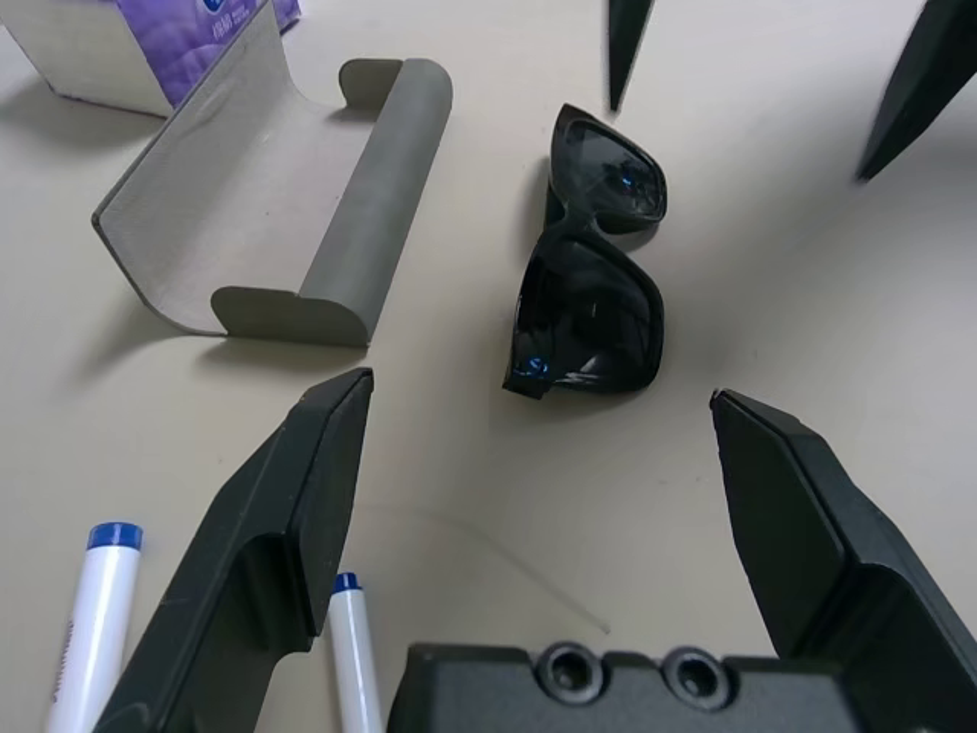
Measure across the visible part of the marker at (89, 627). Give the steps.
True size ≈ 1.4 cm
Edge pixels: (70, 623), (123, 635)
Apparent size = √((123 − 70)² + (635 − 623)²) = 54 px
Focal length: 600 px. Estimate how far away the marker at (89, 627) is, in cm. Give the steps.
Depth = focal length × true size / apparent size = 600 × 1.4 / 54 = 15.6 cm
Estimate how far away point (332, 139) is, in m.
0.301
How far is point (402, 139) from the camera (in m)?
0.258
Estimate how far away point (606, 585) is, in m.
0.171
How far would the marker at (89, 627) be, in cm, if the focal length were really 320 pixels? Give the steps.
Depth = focal length × true size / apparent size = 320 × 1.4 / 54 = 8.3 cm
